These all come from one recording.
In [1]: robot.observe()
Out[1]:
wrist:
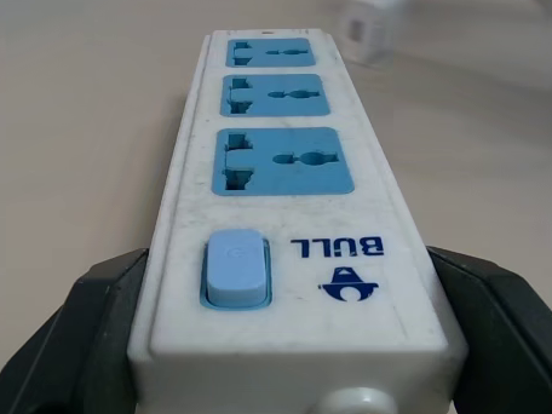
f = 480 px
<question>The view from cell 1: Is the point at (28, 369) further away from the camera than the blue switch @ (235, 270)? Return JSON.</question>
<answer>{"answer": false}</answer>
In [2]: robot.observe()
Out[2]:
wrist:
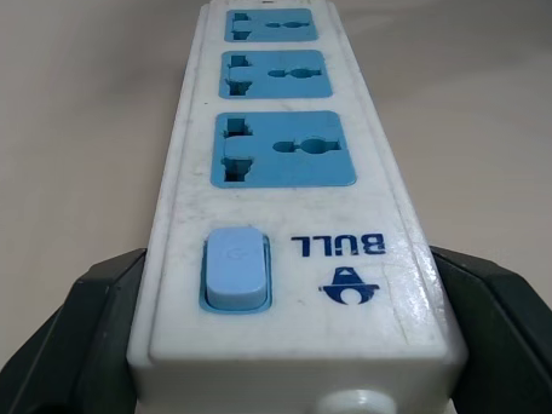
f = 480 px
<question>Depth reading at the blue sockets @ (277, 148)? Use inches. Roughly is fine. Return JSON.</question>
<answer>{"answer_in": 5}</answer>
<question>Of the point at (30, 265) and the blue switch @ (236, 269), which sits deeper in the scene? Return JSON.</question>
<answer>{"answer": "point at (30, 265)"}</answer>
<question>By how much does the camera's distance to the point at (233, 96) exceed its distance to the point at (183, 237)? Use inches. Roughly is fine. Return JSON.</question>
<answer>{"answer_in": 2}</answer>
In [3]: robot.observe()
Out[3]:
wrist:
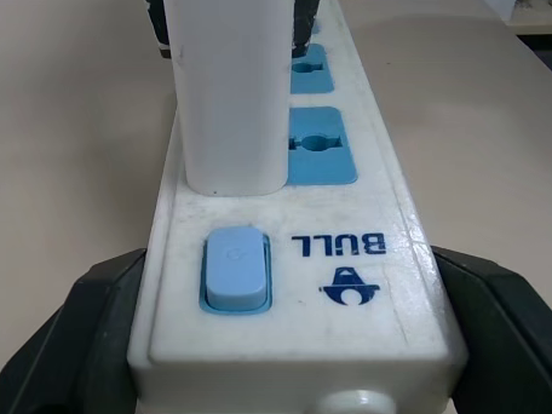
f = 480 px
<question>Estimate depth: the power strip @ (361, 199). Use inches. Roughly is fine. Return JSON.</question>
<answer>{"answer_in": 4}</answer>
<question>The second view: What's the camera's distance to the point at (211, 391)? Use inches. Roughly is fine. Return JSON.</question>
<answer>{"answer_in": 3}</answer>
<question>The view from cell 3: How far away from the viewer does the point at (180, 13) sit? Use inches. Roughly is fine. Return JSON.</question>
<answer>{"answer_in": 3}</answer>
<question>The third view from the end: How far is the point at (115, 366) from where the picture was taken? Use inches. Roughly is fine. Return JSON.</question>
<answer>{"answer_in": 3}</answer>
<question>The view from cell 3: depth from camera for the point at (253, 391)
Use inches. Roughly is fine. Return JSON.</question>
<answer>{"answer_in": 3}</answer>
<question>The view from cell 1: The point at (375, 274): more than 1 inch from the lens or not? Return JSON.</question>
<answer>{"answer": true}</answer>
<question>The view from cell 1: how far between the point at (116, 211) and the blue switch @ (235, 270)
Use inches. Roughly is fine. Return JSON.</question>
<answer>{"answer_in": 4}</answer>
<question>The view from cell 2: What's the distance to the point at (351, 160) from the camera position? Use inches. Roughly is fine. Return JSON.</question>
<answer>{"answer_in": 4}</answer>
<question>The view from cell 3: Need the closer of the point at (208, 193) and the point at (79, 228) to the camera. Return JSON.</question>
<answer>{"answer": "point at (208, 193)"}</answer>
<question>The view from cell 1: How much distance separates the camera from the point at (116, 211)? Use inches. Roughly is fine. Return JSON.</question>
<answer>{"answer_in": 6}</answer>
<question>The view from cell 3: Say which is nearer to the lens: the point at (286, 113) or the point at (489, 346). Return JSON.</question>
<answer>{"answer": "point at (489, 346)"}</answer>
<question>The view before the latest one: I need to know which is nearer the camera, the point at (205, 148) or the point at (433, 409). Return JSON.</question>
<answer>{"answer": "point at (433, 409)"}</answer>
